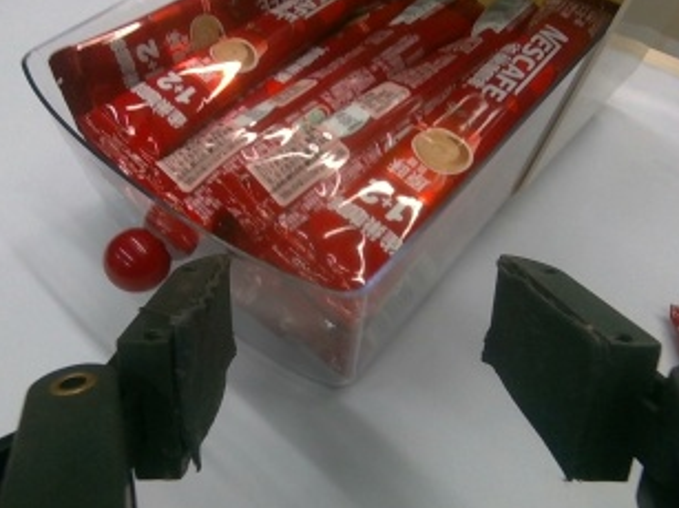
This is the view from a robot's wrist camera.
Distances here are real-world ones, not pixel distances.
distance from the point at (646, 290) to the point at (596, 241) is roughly 2.7 centimeters
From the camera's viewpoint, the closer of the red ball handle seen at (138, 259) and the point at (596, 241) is the red ball handle seen at (138, 259).
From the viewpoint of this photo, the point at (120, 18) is 14.2 centimeters away.
